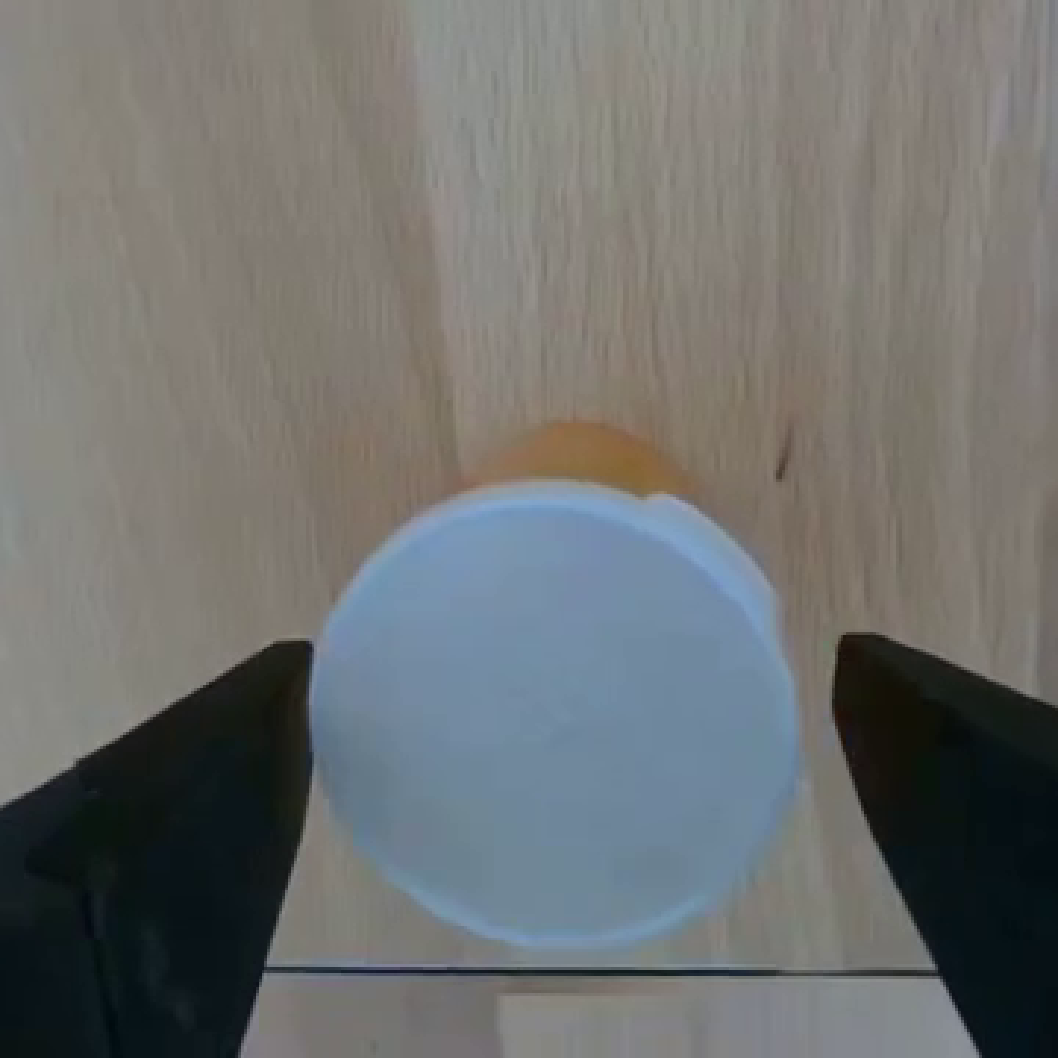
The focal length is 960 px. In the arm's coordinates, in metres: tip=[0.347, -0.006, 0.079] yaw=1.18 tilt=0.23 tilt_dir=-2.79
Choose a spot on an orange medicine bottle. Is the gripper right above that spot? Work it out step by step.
Orange medicine bottle: at (553, 721)
Where the gripper would land: (587, 689)
Offset right in the picture ≈ -0.001 m
Offset up in the picture ≈ 0.005 m (measured in the arm's xy plane; from this camera angle, the point appears below the landing spot)
Picture right, in the arm's axes = (cos(yaw), sin(yaw)) = (cos(1.18), sin(1.18)) = (0.381, 0.925)
Picture up, in the arm's axes = (-sin(yaw), cos(yaw)) = (-0.925, 0.381)
Move = offset right · picture right + offset up · picture up = -0.001 · (0.381, 0.925) + 0.005 · (-0.925, 0.381) = (-0.005, 0.001) m
Target = tip + move = (0.347, -0.006) + (-0.005, 0.001) = (0.342, -0.005) m
Length of the move = √((-0.005)² + 0.001²) = 0.005 m
Lined up (within 0.02 m)? 0.005 < 0.02, so yes
